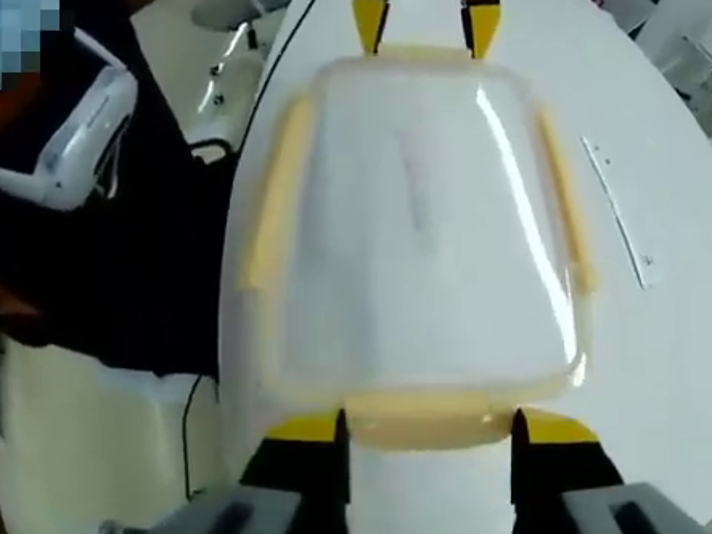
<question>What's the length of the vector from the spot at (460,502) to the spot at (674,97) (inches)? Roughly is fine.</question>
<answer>47 inches.</answer>
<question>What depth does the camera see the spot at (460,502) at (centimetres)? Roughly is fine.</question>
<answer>28 centimetres.</answer>
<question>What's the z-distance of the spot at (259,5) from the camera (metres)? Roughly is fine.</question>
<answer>1.09 metres.</answer>
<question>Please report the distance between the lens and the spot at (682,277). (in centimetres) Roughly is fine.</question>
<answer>37 centimetres.</answer>
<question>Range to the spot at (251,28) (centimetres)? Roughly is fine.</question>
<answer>143 centimetres.</answer>
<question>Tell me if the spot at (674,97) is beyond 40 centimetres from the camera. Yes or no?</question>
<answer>Yes.</answer>
